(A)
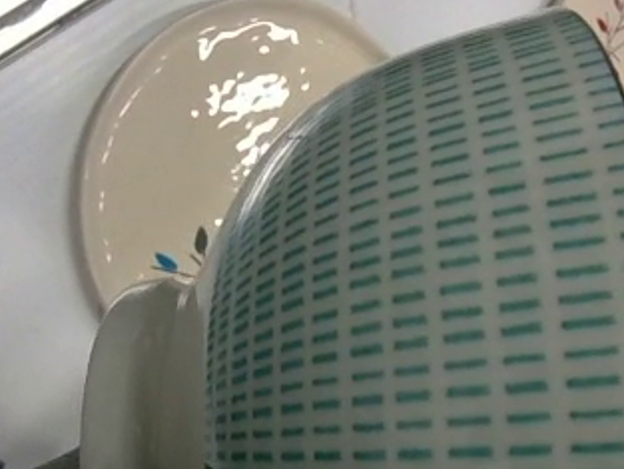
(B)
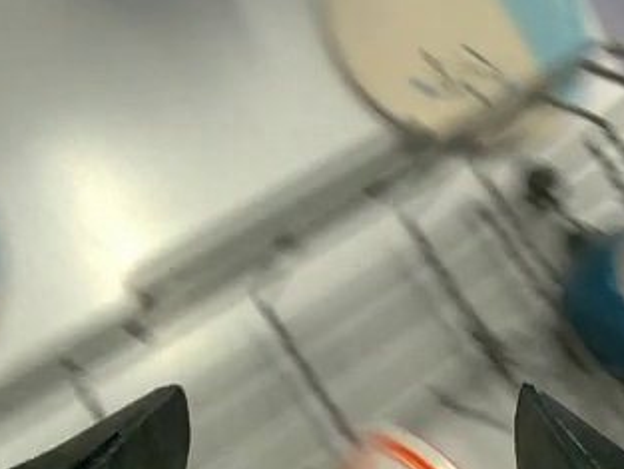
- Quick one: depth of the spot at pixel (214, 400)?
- 46.5 cm
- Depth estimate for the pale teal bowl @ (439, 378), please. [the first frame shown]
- 6.5 cm
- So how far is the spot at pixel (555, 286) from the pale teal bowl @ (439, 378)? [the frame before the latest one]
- 1.2 cm
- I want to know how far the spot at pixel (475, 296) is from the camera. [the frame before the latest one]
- 6.7 cm
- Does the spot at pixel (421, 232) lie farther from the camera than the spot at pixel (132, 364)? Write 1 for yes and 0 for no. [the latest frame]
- 1
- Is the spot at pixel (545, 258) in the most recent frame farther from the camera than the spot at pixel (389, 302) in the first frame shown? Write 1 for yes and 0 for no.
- 1
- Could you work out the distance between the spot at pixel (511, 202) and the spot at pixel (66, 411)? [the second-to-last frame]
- 34.0 cm
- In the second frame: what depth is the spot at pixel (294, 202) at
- 51.7 cm
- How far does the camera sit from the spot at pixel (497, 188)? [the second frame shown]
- 55.7 cm
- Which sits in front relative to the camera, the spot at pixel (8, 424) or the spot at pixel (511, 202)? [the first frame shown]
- the spot at pixel (511, 202)
